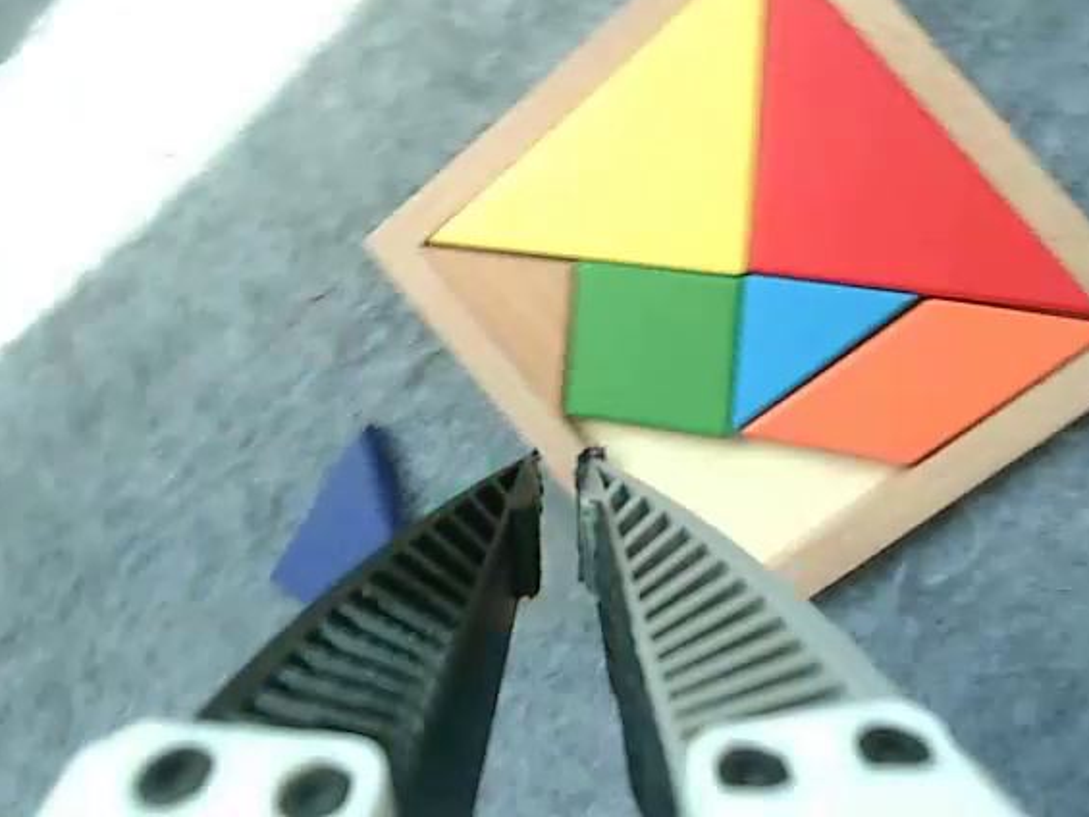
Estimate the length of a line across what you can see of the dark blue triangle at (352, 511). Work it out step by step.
Real span ≈ 4.0 cm
Edges: (280, 589), (398, 464)
Span in the image = sqrt((398 - 280)^2 + (589 - 464)^2) = 172 px
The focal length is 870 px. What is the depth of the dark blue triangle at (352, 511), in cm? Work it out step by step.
Depth = focal length * real span / span in the image = 870 * 4.0 / 172 = 20.2 cm
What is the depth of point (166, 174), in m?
0.217
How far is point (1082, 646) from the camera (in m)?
0.188
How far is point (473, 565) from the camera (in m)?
0.107
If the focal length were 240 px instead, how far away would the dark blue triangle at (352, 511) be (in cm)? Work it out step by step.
Depth = focal length * real span / span in the image = 240 * 4.0 / 172 = 5.6 cm
